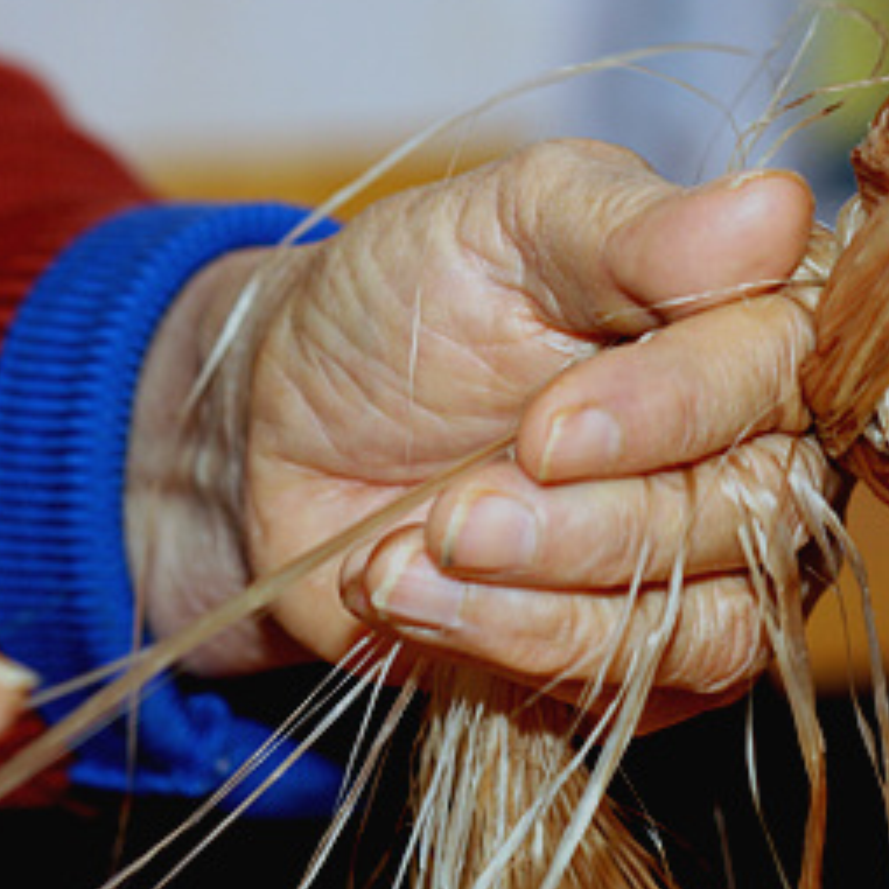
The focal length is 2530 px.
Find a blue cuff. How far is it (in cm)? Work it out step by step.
Location: (82, 491)
Edges: (89, 232), (138, 792)
Size in the image = sqrt((138 - 89)^2 + (792 - 232)^2) = 562 px
True size: about 9.7 cm
Depth = focal length * true size / size in the image = 2530 * 9.7 / 562 = 43.7 cm
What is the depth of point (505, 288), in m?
0.364
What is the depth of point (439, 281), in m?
0.366
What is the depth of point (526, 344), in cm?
36.6
